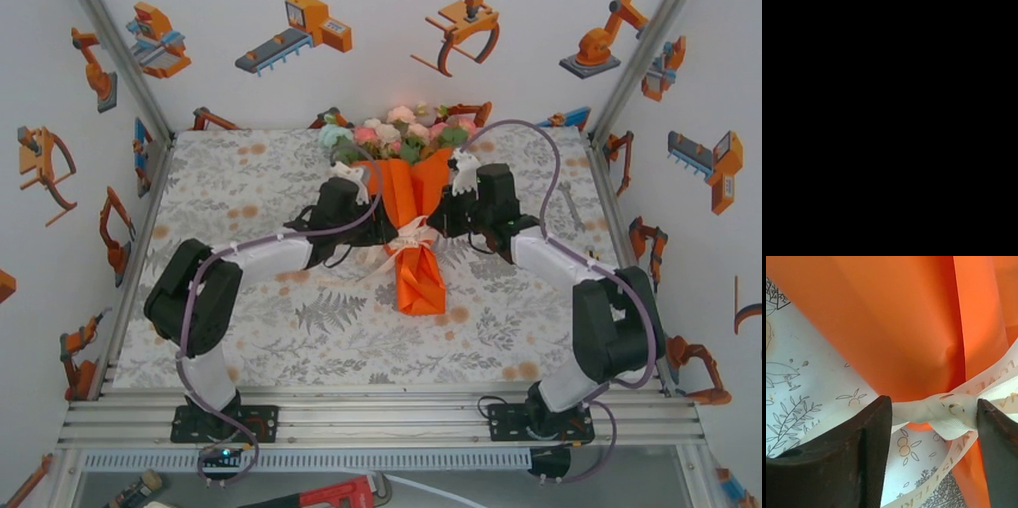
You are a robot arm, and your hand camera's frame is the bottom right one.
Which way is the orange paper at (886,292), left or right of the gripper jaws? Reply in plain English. My answer: left.
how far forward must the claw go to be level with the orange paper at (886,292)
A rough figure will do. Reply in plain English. 4 centimetres more.
